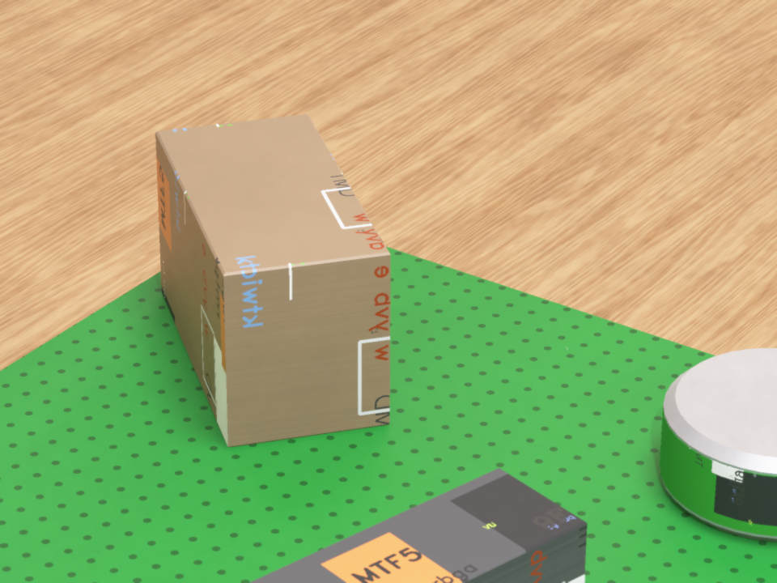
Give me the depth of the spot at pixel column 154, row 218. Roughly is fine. approximately 259cm
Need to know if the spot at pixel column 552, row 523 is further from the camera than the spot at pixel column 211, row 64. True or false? false
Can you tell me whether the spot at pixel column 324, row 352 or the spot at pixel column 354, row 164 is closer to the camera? the spot at pixel column 324, row 352
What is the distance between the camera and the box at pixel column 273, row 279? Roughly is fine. approximately 103cm
